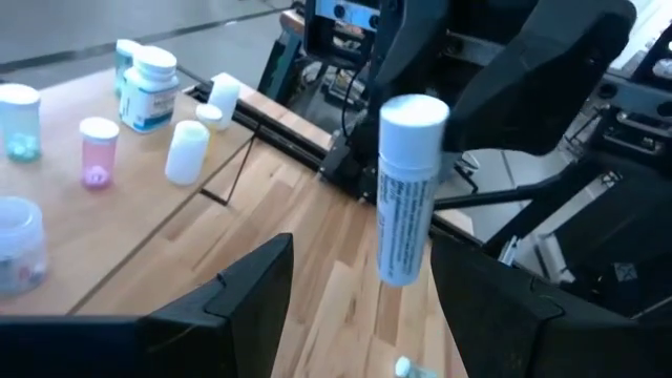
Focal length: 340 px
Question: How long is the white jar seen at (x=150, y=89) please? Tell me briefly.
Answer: Looks like 9.3cm.

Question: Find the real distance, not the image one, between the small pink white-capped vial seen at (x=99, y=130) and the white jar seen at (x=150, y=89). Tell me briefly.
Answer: About 9.7cm, straight-line.

